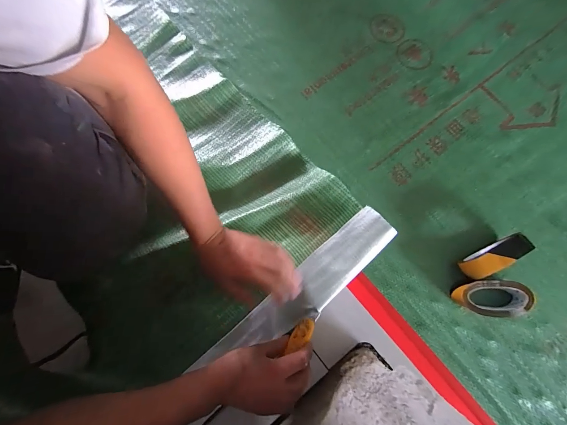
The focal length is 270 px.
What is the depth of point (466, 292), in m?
0.486
